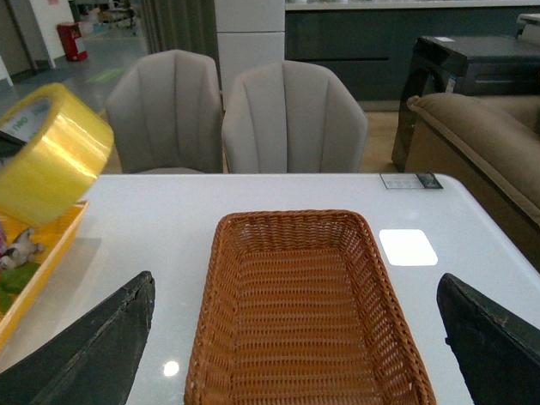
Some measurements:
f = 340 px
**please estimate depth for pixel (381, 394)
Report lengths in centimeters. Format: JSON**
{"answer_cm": 38.4}

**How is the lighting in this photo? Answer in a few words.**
Bright indoors, with glare on the tabletop.

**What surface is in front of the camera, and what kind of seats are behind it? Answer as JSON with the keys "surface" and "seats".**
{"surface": "white table", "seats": "grey upholstered chairs"}

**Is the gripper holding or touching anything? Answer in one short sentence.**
No, the dark jaws at the lower left and right edges are apart with nothing held between them.

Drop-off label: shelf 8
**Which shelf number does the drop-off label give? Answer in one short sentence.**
The label gives shelf 8.

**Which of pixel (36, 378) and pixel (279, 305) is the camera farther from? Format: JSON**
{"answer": "pixel (279, 305)"}

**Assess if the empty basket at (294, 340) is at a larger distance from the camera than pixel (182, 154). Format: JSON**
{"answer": false}

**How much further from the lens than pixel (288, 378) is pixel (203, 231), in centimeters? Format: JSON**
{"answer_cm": 25.8}

